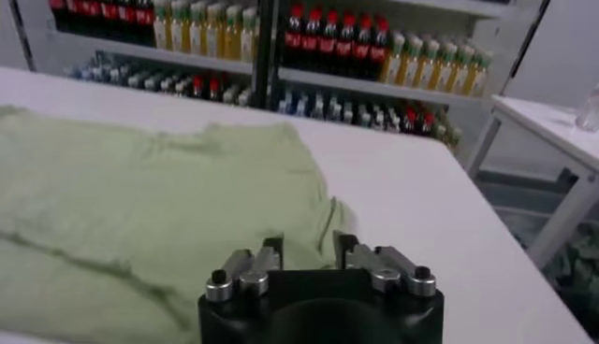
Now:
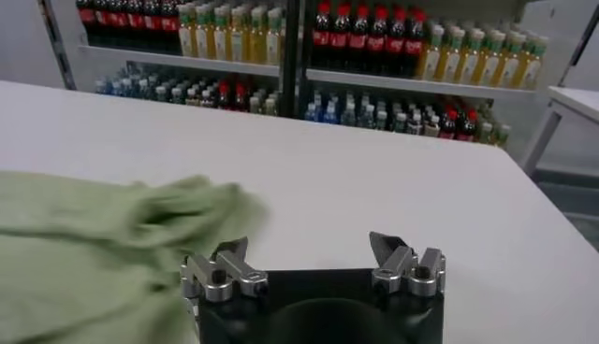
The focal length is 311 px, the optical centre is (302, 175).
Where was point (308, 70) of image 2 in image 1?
[280, 70]
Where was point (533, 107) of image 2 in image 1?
[481, 114]
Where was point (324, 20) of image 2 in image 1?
[296, 23]
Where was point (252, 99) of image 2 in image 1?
[225, 94]
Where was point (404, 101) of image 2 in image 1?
[369, 103]
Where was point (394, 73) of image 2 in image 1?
[360, 76]
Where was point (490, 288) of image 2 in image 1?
[417, 243]
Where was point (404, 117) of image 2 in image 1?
[369, 117]
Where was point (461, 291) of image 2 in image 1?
[395, 245]
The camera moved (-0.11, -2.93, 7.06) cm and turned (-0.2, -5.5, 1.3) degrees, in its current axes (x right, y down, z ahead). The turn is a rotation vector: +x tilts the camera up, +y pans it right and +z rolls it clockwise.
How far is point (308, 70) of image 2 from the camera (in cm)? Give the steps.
In image 1: (280, 70)
Lens distortion: small
Without the rotation = (280, 70) rotated by (0.2, 5.5, -1.3) degrees = (307, 69)
Disparity in x = 307 - 308 = -1 px, too small to triangulate
Depth ~ 123.1 cm
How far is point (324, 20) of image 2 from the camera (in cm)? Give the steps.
In image 1: (296, 23)
Lens distortion: small
Without the rotation = (296, 23) rotated by (0.2, 5.5, -1.3) degrees = (322, 21)
Disparity in x = 322 - 324 = -2 px, too small to triangulate
Depth ~ 117.9 cm
